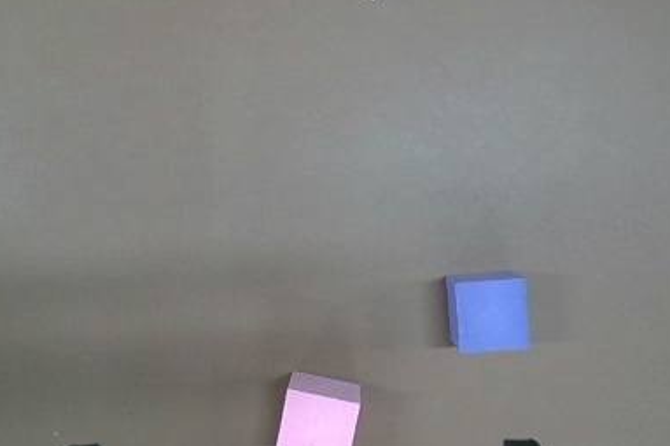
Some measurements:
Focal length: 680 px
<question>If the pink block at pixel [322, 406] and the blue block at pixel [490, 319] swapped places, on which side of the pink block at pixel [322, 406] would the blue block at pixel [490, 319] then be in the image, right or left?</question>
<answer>left</answer>
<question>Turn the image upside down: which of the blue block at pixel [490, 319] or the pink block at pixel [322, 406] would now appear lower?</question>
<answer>the blue block</answer>
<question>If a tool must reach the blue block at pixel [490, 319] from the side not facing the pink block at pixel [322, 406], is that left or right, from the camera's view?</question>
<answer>right</answer>
